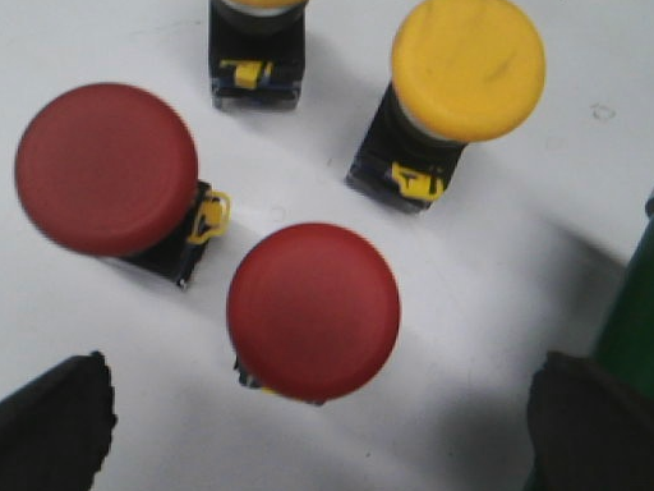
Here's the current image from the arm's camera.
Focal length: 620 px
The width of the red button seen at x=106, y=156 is 1.5 inches.
